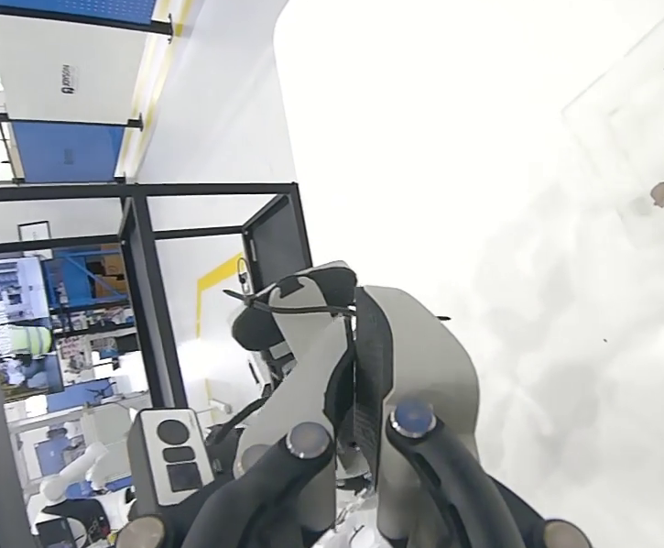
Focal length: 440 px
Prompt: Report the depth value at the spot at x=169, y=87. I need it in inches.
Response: 141.5 in

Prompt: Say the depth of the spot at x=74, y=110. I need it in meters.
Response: 3.981 m

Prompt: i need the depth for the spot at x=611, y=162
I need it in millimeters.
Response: 265 mm

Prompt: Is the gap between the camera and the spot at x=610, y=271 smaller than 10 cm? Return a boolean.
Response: false

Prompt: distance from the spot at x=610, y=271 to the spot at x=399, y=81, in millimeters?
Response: 273 mm

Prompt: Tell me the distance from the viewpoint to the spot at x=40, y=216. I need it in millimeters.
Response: 3761 mm

